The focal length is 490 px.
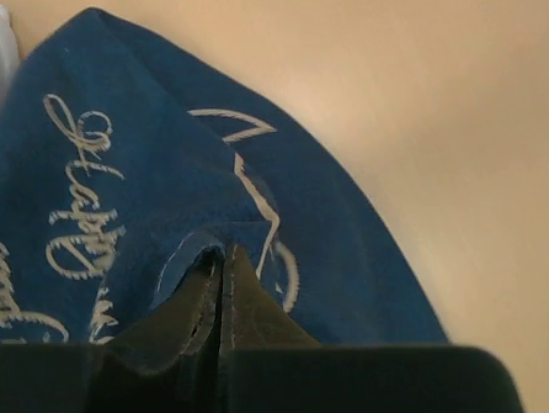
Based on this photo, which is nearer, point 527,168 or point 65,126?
point 65,126

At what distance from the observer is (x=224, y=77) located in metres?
0.322

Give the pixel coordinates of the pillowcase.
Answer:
[132, 205]

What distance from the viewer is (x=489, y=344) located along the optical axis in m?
0.356

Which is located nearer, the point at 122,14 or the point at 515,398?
the point at 515,398

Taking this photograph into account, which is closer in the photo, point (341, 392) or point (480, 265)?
point (341, 392)

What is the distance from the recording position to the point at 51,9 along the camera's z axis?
31.8 cm

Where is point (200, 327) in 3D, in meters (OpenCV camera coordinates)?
(-0.013, 0.021, 0.086)

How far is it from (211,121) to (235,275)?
0.204 meters

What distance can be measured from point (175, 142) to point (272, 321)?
0.201 meters

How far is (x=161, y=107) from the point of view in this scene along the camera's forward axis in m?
0.283

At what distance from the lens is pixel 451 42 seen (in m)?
0.346

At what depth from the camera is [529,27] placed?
351 millimetres

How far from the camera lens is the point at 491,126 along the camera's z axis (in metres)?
0.351

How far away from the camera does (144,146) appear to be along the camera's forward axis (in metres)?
0.270

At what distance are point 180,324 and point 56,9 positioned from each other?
1.012 ft

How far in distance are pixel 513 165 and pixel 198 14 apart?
9.66 inches

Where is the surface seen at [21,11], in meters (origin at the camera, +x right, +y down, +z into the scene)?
(-0.172, -0.133, 0.316)
